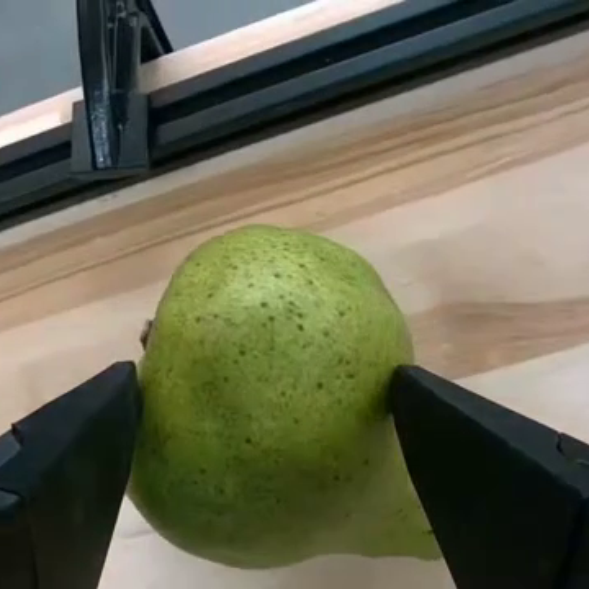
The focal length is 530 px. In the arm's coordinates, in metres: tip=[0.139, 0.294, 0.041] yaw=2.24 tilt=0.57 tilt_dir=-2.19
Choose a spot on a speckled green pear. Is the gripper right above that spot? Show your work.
Speckled green pear: at (270, 393)
Spot straight below the gripper: (276, 391)
Error right in the picture ≈ -0.001 m
Error up in the picture ≈ -0.001 m
Picture right, in the arm's axes = (cos(yaw), sin(yaw)) = (cos(2.24), sin(2.24)) = (-0.620, 0.784)
Picture up, in the arm's axes = (-sin(yaw), cos(yaw)) = (-0.784, -0.620)
Move = error right × picture right + error up × picture up = -0.001 × (-0.620, 0.784) + (-0.001) × (-0.784, -0.620) = (0.001, 0.000) m
Target = tip + move = (0.139, 0.294) + (0.001, 0.000) = (0.140, 0.294) m
Distance to move = √(0.001² + 0.000²) = 0.001 m
Lined up (within 0.02 m)? 0.001 < 0.02, so yes
